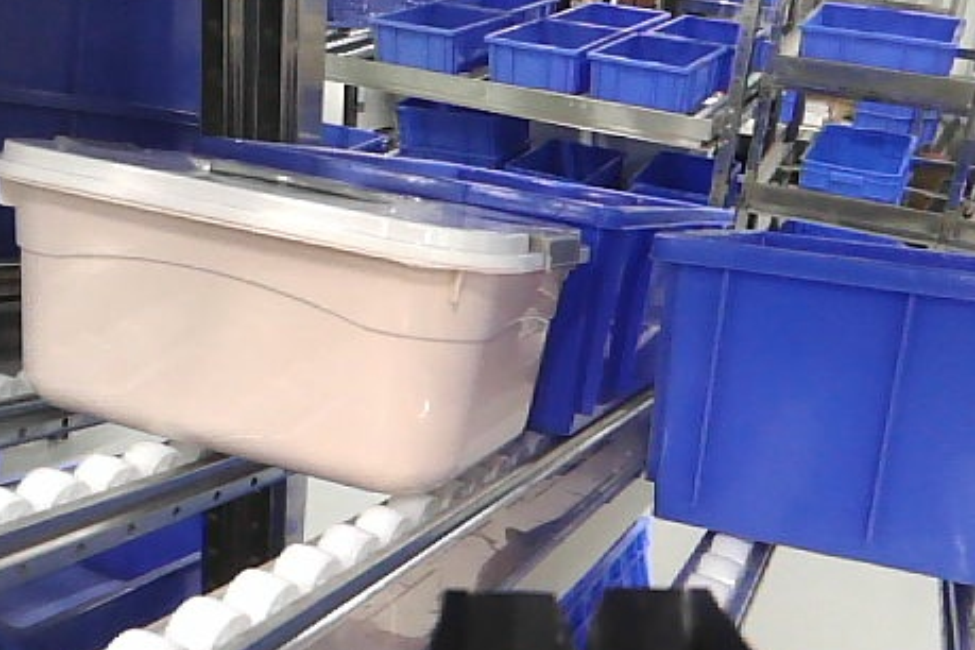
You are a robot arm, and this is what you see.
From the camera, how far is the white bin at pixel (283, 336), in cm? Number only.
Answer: 55.3
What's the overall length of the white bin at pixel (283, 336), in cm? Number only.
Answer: 30.1
